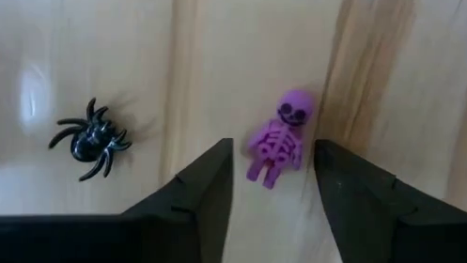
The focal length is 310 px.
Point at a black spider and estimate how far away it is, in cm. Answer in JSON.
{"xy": [97, 142], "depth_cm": 11.4}
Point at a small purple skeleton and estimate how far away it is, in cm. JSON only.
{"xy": [276, 143], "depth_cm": 10.1}
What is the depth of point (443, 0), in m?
0.086
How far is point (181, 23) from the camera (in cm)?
10.1
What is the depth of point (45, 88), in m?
0.116
